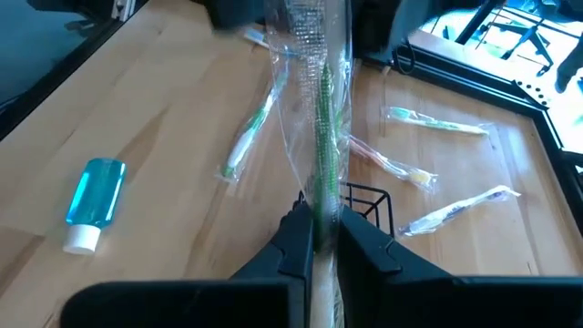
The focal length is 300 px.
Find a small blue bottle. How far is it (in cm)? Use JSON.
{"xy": [92, 209], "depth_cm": 26.3}
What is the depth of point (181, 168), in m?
0.33
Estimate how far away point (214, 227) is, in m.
0.30
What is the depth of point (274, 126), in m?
0.40
